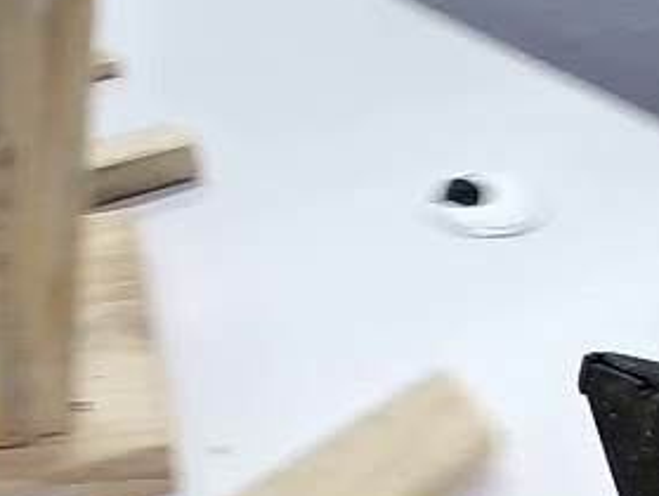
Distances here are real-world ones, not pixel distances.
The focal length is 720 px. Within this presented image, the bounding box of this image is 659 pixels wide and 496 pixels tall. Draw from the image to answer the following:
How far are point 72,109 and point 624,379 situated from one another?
126 mm

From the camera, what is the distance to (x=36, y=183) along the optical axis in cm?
16.6

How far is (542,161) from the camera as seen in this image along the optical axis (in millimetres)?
411

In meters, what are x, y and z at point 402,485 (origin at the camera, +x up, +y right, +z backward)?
(-0.072, 0.023, -0.214)

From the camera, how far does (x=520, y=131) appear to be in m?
0.439

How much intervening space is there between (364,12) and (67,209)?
1.485 feet

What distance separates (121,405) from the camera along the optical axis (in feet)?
0.753

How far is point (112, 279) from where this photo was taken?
281mm

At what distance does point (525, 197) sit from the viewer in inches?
15.18

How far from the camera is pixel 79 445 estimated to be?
0.215m

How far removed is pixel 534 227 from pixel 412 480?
0.184 meters

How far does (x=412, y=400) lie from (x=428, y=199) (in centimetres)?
16.3

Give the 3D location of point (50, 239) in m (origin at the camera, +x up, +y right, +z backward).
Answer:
(0.002, -0.070, -0.177)

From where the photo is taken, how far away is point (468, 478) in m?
0.243

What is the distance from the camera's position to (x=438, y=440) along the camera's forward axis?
8.96 inches

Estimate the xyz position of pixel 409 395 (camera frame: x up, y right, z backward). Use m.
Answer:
(-0.050, 0.027, -0.242)
